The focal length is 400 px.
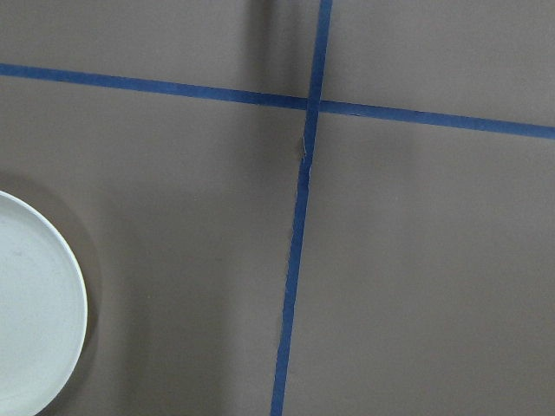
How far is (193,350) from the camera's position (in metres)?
0.35

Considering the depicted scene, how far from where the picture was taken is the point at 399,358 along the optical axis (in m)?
0.34

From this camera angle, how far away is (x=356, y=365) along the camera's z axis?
34.5cm

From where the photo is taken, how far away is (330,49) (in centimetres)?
33.8

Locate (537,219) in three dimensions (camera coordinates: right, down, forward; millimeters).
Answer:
(220, 11, 341)

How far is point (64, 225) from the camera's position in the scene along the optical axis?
1.132ft

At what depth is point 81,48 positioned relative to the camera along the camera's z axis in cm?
33.9

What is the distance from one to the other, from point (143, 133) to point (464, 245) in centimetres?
28.9

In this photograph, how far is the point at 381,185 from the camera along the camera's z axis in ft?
1.12

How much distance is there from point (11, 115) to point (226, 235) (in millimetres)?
210

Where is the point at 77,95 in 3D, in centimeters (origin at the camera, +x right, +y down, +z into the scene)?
(-17.0, -9.4, 34.0)

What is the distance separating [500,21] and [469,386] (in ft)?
1.03

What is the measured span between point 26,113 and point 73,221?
10.0 centimetres

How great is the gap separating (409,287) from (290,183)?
13.5 centimetres

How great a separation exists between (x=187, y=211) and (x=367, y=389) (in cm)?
21.7

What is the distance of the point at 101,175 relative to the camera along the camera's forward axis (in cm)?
34.2

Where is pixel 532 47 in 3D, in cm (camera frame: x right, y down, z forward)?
(21.5, -13.5, 33.7)

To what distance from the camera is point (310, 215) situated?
1.121 ft
